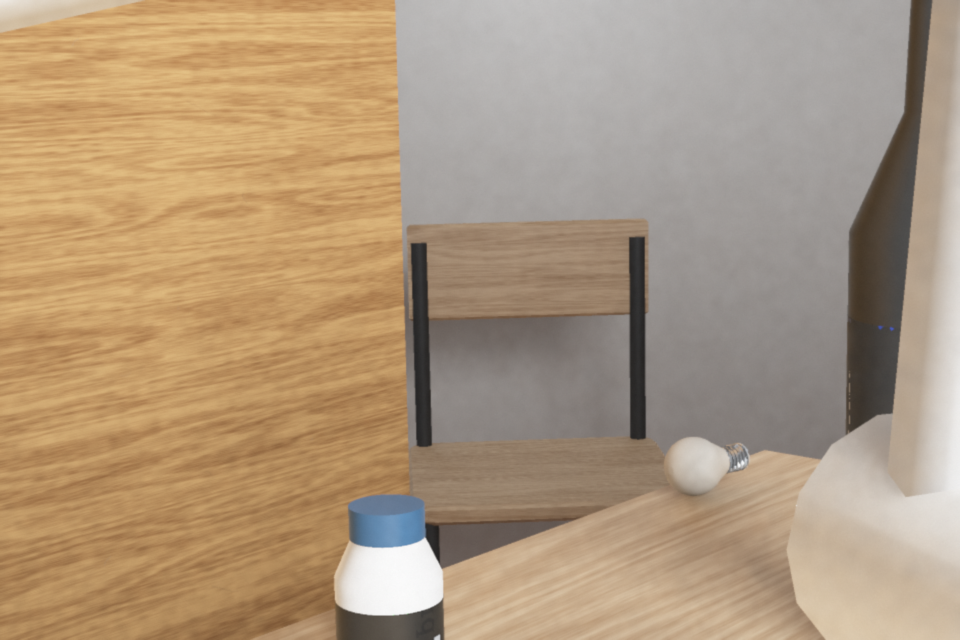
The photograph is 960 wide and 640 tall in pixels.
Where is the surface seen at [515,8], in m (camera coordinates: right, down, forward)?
(0.073, -0.637, 3.403)

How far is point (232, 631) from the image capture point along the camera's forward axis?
121.3cm

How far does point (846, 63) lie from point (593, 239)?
888mm

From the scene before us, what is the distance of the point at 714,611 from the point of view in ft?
2.602

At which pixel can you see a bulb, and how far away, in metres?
(702,464), 0.974 metres

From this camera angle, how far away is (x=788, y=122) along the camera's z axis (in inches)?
136.70

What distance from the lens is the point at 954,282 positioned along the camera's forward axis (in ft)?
1.474

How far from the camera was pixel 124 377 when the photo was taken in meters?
1.119

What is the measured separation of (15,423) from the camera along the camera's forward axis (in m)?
1.058

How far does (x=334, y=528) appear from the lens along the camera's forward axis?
1281 mm

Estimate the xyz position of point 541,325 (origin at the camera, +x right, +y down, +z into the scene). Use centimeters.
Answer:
(13.0, 1.2, 351.5)

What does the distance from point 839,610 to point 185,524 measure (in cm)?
75.5

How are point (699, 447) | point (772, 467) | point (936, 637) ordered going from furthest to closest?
1. point (772, 467)
2. point (699, 447)
3. point (936, 637)

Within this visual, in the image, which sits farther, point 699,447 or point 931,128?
point 699,447

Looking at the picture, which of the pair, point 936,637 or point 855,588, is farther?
point 855,588

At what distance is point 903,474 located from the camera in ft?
1.533

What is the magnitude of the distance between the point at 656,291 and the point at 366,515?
114.60 inches

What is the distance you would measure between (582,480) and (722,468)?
1709 millimetres
